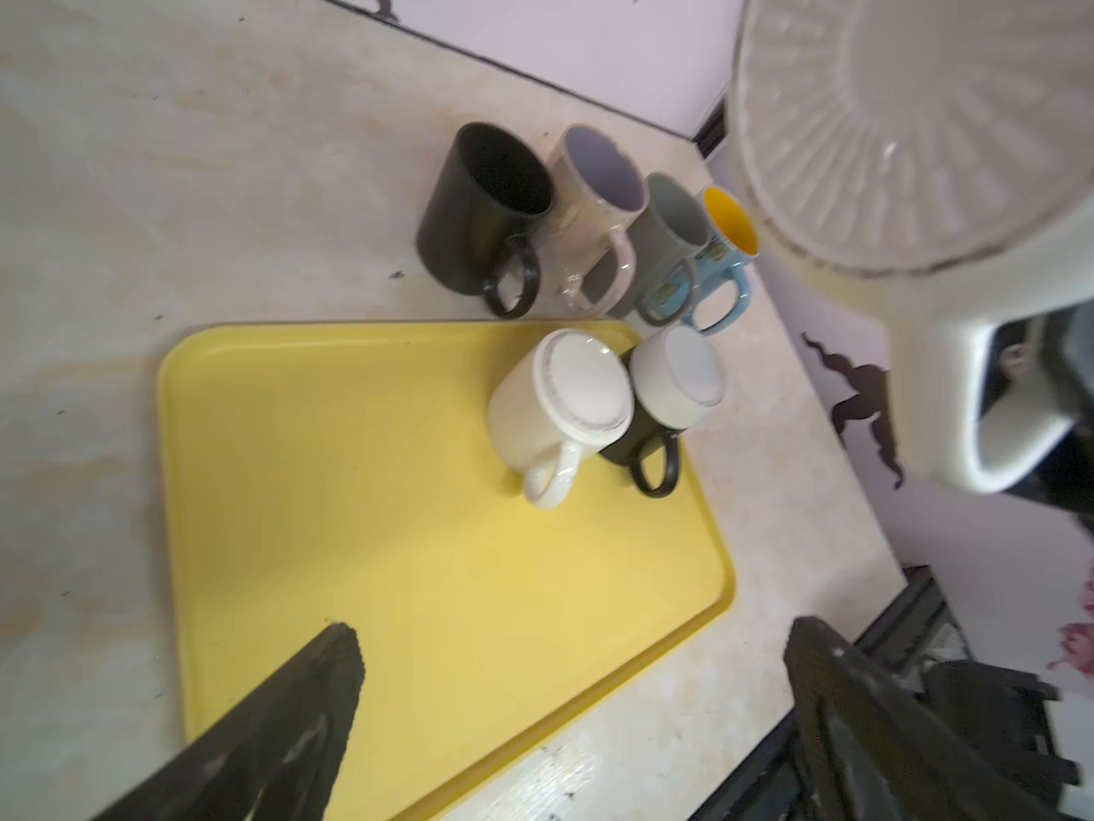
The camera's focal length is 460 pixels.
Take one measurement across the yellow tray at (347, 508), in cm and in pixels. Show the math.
True size ≈ 39.3 cm
Opposite edges: (173, 584), (721, 541)
Size in pixels = √((721 - 173)² + (584 - 541)²) = 550 px
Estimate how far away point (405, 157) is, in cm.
41.7
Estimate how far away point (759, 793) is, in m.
0.352
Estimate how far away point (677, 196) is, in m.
0.445
